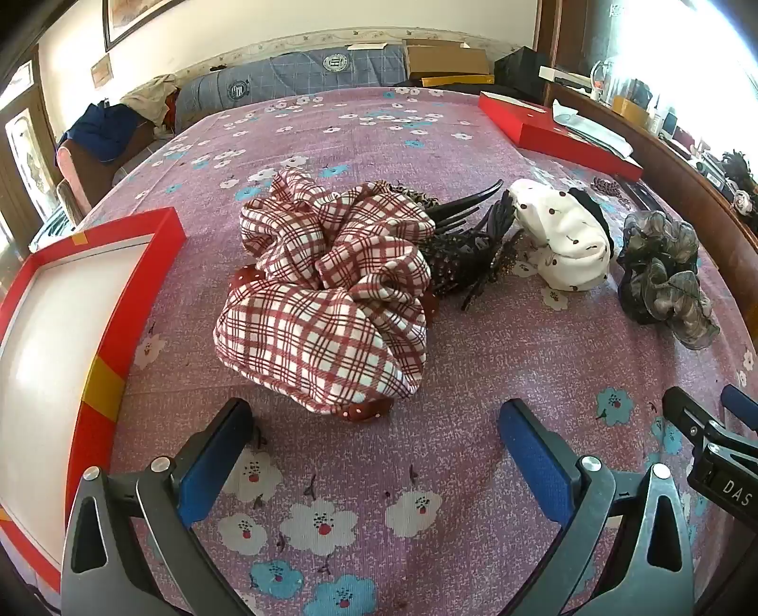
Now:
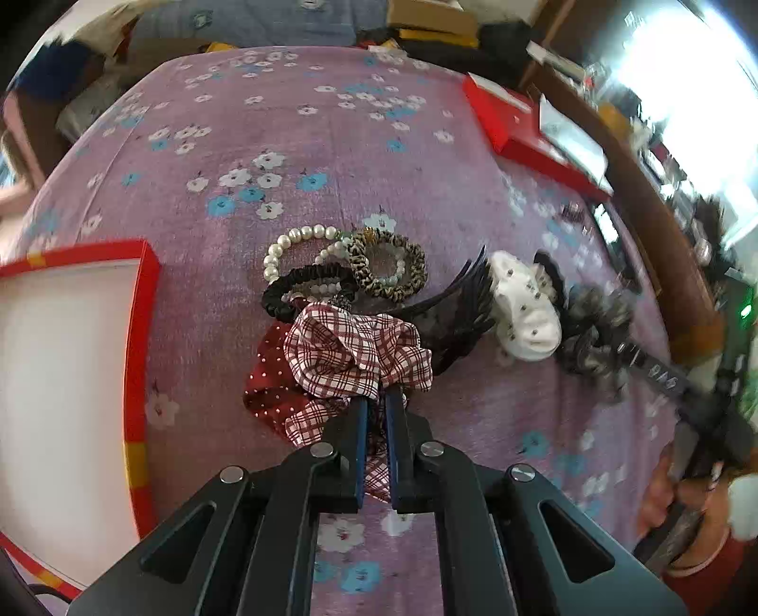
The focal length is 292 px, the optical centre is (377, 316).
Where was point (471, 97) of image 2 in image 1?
[486, 110]
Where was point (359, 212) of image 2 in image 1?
hidden
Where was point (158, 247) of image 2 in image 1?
[186, 225]
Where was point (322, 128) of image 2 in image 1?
[344, 139]
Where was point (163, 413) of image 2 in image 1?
[149, 352]
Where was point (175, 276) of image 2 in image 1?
[195, 243]
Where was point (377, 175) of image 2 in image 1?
[395, 162]
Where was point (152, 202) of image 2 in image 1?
[189, 199]
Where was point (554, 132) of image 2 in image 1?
[569, 122]
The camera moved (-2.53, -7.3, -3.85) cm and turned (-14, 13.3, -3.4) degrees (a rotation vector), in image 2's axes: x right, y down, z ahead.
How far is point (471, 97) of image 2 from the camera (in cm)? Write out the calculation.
In image 1: (486, 110)
Lens distortion: too large to triangulate
Estimated depth ≈ 36.4 cm
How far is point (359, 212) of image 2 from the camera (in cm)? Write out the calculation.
In image 1: hidden, so can't triangulate
Estimated depth ≈ 21.9 cm
